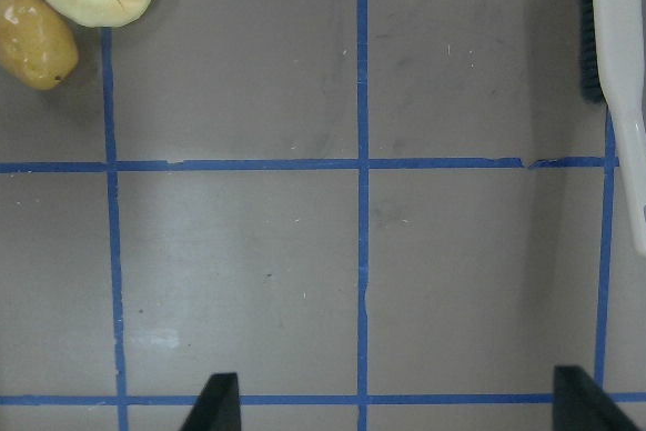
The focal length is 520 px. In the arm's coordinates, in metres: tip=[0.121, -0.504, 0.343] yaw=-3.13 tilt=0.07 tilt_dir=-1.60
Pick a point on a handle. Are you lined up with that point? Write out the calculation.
Handle: at (632, 142)
Going straight down, the gripper lands at: (368, 241)
Offset right in the picture ~ 0.221 m
Offset up in the picture ~ 0.087 m
Picture right, in the arm's axes = (cos(yaw), sin(yaw)) = (cos(-3.13), sin(-3.13)) = (-1.000, -0.012)
Picture up, in the arm's axes = (-sin(yaw), cos(yaw)) = (0.012, -1.000)
Move = offset right * picture right + offset up * picture up = 0.221 * (-1.000, -0.012) + 0.087 * (0.012, -1.000) = (-0.220, -0.090) m
New position = tip + move = (0.121, -0.504) + (-0.220, -0.090) = (-0.099, -0.594) m
Distance to move = sqrt((-0.220)**2 + (-0.090)**2) = 0.238 m
Lined up (within 0.02 m)? 0.238 >= 0.02, so no
